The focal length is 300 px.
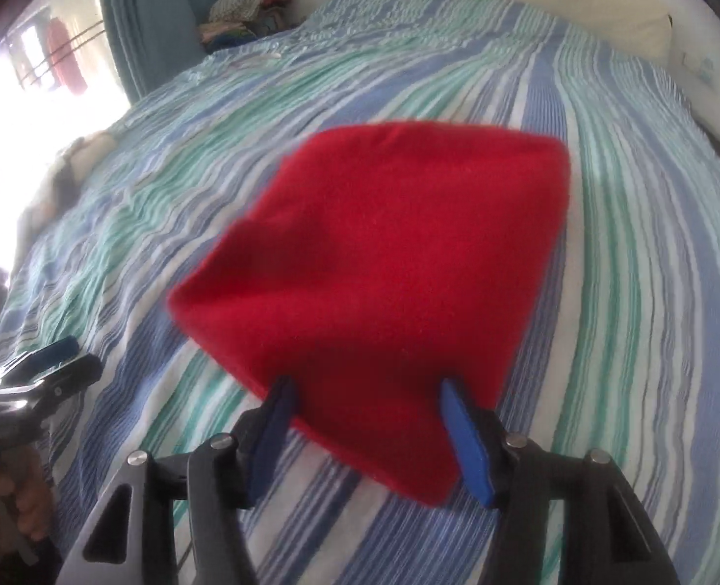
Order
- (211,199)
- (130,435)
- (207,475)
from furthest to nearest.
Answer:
(211,199) → (130,435) → (207,475)

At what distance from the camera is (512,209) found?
15.0cm

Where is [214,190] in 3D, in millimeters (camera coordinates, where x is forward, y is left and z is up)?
(240, 132, 93)

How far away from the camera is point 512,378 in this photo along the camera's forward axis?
130mm

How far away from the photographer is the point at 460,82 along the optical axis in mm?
324

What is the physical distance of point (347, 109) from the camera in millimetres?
291

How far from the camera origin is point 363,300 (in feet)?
0.425

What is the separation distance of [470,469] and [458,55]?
70.8cm

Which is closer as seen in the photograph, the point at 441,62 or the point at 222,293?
the point at 222,293

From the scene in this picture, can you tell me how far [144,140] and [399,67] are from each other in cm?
46.4

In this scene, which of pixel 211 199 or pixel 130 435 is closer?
pixel 130 435

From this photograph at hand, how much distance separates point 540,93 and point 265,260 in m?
0.423

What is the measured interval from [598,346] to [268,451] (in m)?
0.169

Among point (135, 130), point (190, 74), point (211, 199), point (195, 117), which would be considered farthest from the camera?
point (190, 74)

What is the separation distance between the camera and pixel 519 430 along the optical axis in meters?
0.115

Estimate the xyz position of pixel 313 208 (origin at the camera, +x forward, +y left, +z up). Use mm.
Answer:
(165, 26, 47)

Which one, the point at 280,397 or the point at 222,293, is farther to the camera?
the point at 222,293

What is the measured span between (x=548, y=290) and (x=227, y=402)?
187mm

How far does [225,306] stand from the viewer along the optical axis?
136 millimetres

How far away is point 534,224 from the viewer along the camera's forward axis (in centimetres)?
14.9

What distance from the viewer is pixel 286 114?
0.310 meters

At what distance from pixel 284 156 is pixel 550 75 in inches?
22.84

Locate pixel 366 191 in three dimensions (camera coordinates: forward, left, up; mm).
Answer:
(169, -4, 59)
